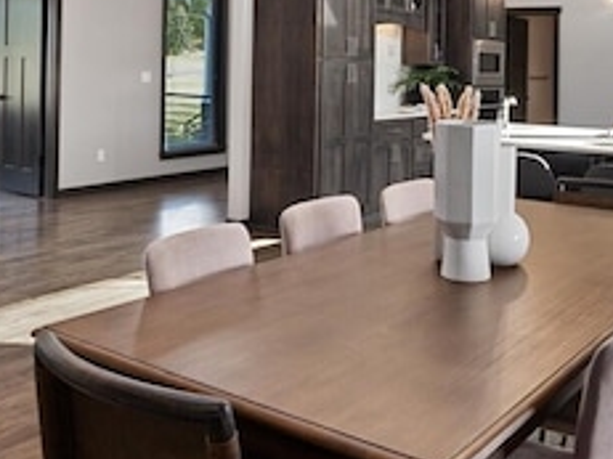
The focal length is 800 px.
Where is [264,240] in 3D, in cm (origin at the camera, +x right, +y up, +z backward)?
(-30, -5, -608)

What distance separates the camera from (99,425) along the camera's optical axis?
55.2 inches

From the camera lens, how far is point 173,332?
1727mm

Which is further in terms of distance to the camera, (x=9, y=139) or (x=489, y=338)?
(x=9, y=139)

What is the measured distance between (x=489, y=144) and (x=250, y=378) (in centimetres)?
87

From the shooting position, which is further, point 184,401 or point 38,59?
point 38,59

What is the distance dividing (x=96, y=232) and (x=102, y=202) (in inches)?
50.4

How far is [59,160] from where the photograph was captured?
7.68 m

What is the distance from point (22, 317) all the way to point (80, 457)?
9.81 feet

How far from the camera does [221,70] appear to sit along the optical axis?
932cm

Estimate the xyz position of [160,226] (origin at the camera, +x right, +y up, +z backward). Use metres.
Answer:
(-1.15, 0.06, -6.53)

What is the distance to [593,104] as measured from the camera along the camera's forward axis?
826 cm

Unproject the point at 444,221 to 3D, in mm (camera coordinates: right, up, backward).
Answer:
(357, 28, -2069)

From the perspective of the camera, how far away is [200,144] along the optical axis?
368 inches

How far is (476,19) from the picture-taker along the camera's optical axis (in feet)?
25.4

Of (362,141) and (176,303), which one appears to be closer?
(176,303)

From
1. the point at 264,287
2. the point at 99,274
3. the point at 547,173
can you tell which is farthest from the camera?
the point at 99,274

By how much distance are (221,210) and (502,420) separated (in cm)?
608

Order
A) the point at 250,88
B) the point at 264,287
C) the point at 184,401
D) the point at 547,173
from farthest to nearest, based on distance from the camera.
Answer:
the point at 250,88
the point at 547,173
the point at 264,287
the point at 184,401

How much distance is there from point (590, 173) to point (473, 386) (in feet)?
9.19

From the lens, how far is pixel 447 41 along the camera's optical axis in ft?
25.6

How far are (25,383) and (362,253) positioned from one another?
178 cm

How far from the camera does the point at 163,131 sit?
28.5 ft
